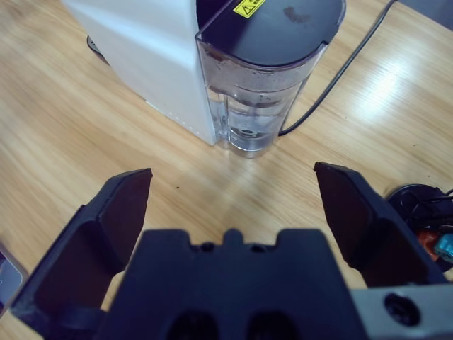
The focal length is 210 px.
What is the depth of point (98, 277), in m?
0.076
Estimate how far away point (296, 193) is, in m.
0.278
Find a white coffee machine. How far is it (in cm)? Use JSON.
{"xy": [224, 66], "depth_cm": 13.8}
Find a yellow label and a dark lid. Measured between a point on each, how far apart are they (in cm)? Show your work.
Yellow label: at (248, 10), depth: about 13.7 cm
Dark lid: at (285, 30), depth: about 13.3 cm
Gap in the image plane: about 2.8 cm
Depth gap = 13.7 - 13.3 = 0.4 cm
Straight-line distance = sqrt(gap in the image plane^2 + depth gap^2) = sqrt(2.8^2 + 0.4^2) = 2.8 cm
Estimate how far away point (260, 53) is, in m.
0.129
